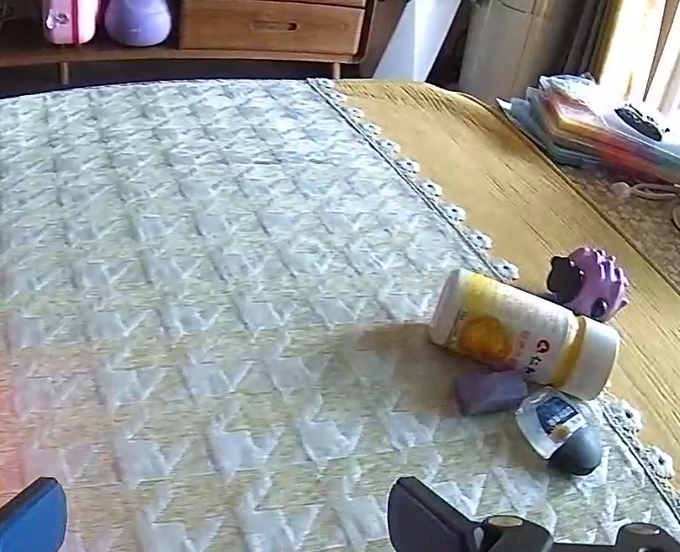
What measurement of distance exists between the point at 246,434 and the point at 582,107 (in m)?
0.56

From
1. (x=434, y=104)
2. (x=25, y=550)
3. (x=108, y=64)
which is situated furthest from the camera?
(x=108, y=64)

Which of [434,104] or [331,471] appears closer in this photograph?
[331,471]

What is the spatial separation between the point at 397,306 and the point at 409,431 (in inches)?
3.78

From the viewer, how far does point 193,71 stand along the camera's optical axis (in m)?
1.68

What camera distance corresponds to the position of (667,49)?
1.62 meters

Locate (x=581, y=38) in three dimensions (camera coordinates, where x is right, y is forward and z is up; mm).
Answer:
(733, 1677, 702)

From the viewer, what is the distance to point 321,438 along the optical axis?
29.8 centimetres

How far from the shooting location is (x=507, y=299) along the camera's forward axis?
341mm

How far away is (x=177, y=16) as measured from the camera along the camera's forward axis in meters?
1.55

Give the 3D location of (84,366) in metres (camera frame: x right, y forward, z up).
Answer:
(-0.130, 0.301, -0.045)

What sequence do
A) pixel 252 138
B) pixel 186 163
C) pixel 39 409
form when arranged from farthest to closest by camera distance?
pixel 252 138
pixel 186 163
pixel 39 409

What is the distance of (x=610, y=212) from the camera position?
577mm

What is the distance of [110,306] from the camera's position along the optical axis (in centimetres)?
33.9

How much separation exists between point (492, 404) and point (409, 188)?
0.757 ft

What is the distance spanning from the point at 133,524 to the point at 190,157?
315mm

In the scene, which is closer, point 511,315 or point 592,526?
point 592,526

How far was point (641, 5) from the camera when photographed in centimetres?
151.7

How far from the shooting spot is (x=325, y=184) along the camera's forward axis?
0.49 metres

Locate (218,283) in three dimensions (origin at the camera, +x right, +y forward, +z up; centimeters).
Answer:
(-7.3, 37.3, -0.4)

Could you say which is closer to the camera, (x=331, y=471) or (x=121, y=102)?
(x=331, y=471)

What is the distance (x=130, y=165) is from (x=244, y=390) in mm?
234

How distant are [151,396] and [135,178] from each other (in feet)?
0.68
